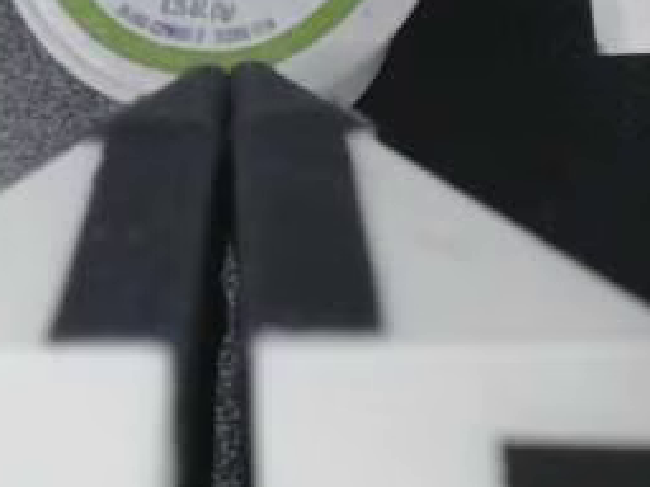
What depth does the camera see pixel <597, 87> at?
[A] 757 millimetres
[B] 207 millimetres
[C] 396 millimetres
B
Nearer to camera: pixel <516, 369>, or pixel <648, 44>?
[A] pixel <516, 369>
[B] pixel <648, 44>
A
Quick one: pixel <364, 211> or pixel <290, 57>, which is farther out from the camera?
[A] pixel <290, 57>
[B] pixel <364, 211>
A
